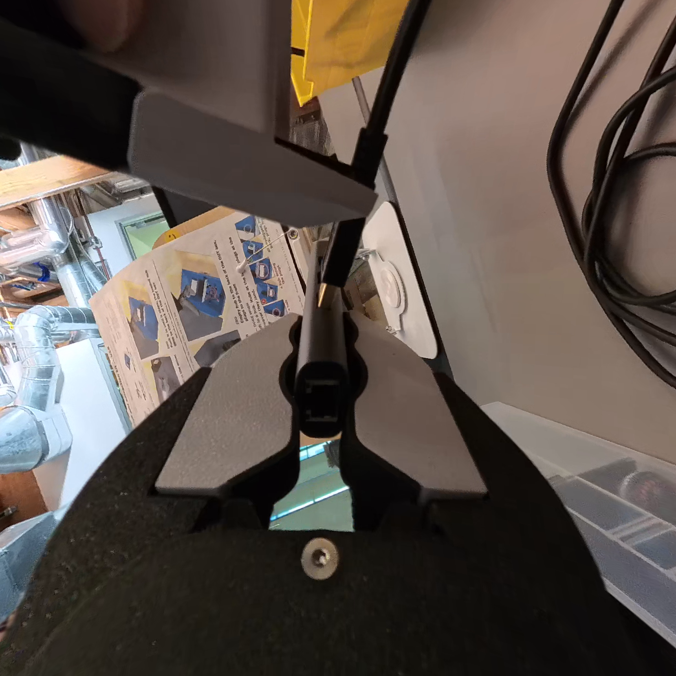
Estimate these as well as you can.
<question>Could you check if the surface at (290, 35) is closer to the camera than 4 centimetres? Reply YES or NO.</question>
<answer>NO.</answer>
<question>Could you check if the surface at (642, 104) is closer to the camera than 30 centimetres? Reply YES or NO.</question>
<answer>YES.</answer>
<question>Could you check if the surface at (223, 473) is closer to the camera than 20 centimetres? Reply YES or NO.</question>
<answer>YES.</answer>
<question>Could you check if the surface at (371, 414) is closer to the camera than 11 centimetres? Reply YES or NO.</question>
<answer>YES.</answer>
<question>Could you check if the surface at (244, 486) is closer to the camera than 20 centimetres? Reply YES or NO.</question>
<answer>YES.</answer>
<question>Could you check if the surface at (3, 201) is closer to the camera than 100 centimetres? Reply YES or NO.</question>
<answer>NO.</answer>
